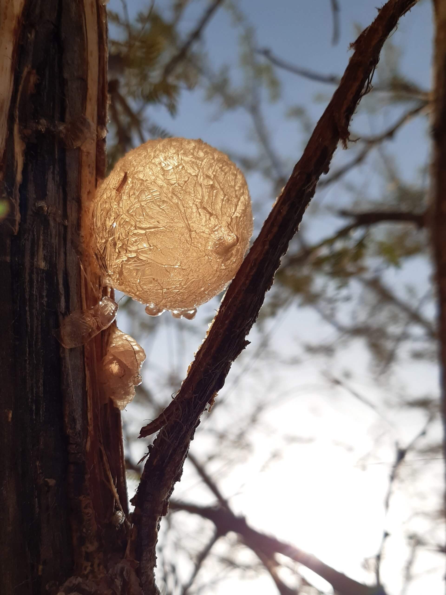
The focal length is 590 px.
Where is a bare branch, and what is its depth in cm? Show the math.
Location: (247, 295)
Endpoints: (142, 587), (392, 0)
Size in the image = √((392 - 142)² + (587 - 0)²) = 638 px
Physical size ≈ 16.0 cm
Distance from the camera = focal length · physical size / size in the image = 590 · 16.0 / 638 = 14.8 cm
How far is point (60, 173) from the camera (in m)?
0.158
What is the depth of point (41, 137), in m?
0.155
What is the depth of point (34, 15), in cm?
15.6
